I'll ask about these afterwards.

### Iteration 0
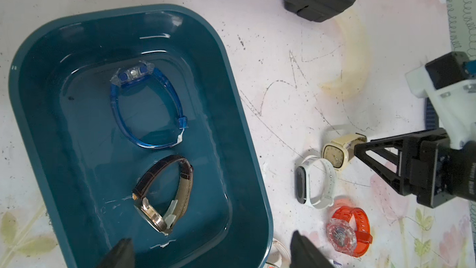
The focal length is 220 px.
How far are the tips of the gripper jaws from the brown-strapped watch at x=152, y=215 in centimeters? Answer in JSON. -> {"estimate_cm": 13.0}
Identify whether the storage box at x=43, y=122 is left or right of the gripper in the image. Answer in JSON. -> {"estimate": "left"}

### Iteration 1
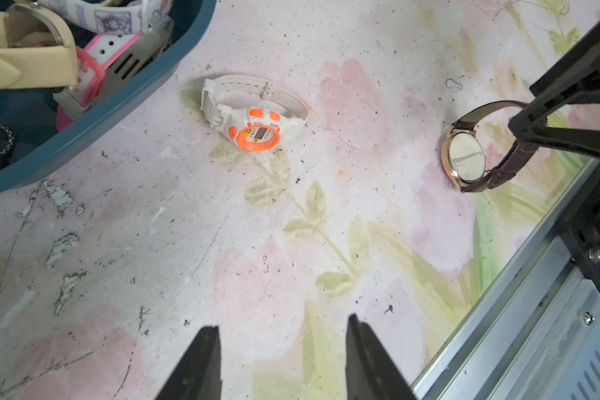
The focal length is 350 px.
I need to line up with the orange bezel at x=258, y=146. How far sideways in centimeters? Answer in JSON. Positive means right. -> {"right_cm": -1.6}
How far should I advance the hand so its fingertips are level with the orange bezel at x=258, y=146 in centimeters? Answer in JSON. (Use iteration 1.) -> {"estimate_cm": 12.8}
